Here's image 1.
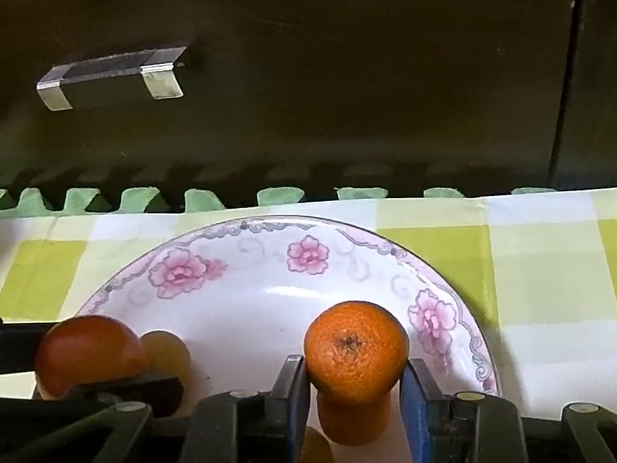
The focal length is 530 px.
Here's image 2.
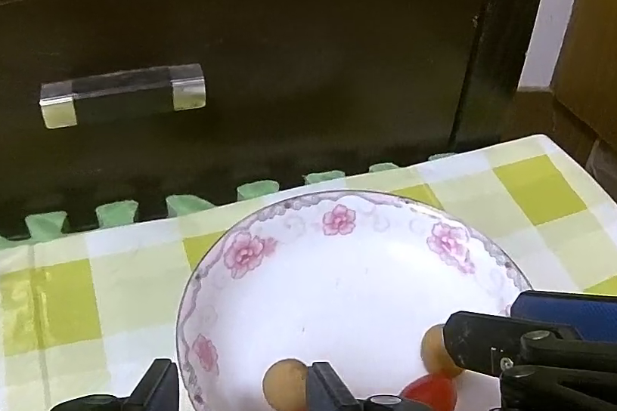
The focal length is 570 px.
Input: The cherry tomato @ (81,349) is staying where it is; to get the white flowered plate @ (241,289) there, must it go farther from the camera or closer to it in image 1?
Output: closer
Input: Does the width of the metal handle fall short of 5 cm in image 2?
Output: yes
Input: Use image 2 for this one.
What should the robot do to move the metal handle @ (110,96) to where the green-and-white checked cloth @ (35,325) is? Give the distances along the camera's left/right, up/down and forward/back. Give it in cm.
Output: 4.3 cm to the left, then 12.4 cm down, then 0.3 cm forward
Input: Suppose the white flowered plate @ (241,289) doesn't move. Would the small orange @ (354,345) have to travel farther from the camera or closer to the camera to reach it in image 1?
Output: farther
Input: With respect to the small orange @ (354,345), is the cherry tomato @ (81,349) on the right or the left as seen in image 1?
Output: left
